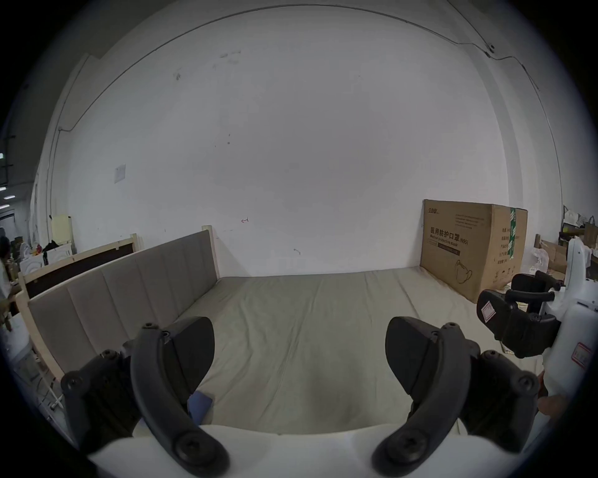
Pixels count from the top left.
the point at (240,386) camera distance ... 0.366 m.
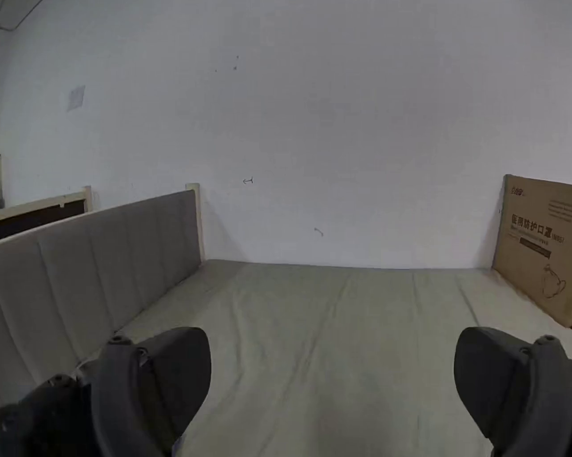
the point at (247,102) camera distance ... 1.057 m.
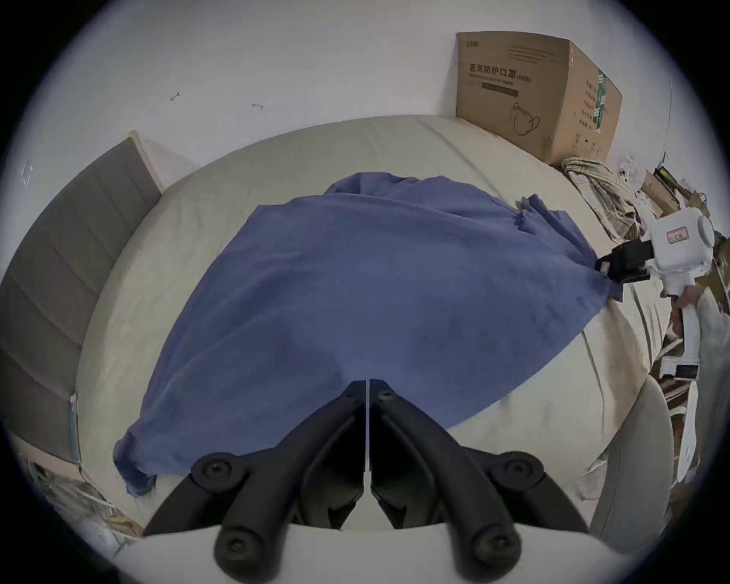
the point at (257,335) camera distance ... 0.194 m.
